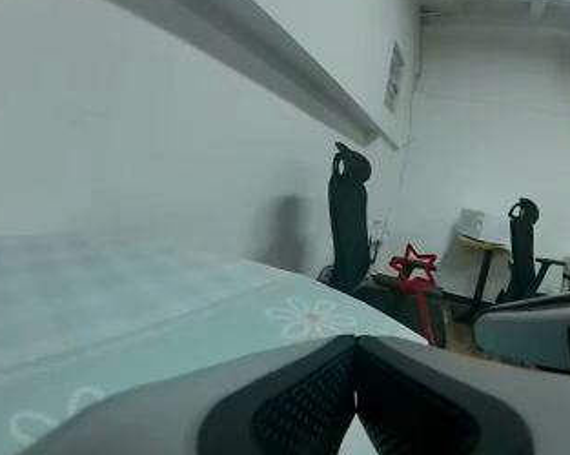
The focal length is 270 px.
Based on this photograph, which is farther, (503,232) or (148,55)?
(503,232)

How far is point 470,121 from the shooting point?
85.79 inches

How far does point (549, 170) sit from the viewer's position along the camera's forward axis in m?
1.783

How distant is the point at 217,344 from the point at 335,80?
1263 millimetres

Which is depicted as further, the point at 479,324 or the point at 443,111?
the point at 443,111

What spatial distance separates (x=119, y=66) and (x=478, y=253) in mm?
2885

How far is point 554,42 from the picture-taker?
154.8 cm

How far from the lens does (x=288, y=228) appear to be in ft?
4.967

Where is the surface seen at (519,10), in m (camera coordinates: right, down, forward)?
(2.245, -2.217, 1.605)

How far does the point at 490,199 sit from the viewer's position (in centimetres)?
213.2

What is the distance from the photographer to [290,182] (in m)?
1.421

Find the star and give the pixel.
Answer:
(412, 268)

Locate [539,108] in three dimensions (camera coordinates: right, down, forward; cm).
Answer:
(240.1, -114.5, 176.6)

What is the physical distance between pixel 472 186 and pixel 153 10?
2.718 m

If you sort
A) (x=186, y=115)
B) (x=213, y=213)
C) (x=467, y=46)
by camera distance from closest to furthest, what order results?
(x=186, y=115), (x=213, y=213), (x=467, y=46)

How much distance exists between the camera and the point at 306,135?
4.696ft

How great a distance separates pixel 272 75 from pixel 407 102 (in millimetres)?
1928

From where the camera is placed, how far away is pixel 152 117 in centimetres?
74.4
